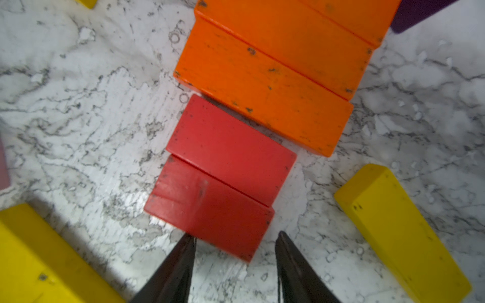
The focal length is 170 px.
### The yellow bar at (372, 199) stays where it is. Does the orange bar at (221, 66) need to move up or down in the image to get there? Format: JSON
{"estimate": "down"}

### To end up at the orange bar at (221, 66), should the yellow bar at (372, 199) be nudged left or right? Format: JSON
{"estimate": "left"}

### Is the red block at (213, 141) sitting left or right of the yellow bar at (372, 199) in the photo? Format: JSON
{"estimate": "left"}

